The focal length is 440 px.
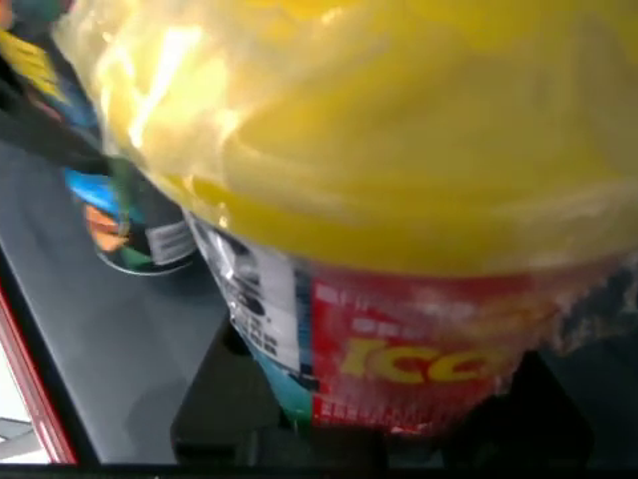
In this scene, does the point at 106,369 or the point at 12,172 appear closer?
the point at 106,369

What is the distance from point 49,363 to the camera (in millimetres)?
244

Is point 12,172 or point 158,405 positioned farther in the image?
point 12,172

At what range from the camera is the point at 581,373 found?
0.932ft

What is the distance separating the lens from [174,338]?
0.832ft

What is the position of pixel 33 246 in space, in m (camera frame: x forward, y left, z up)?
(0.272, 0.181, -0.005)

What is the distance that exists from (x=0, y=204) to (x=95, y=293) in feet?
0.319

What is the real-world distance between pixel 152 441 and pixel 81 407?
4.2 cm

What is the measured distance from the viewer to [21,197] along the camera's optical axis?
291 mm

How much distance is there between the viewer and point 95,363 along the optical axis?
240 millimetres

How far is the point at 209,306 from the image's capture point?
0.267 meters

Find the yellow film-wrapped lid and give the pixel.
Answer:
(427, 133)

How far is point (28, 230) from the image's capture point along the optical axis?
0.278 meters

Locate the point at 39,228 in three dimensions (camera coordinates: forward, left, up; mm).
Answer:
(280, 182, 7)

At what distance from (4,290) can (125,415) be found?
114mm

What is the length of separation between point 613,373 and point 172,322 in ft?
0.937

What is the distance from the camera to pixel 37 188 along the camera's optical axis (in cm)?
29.7
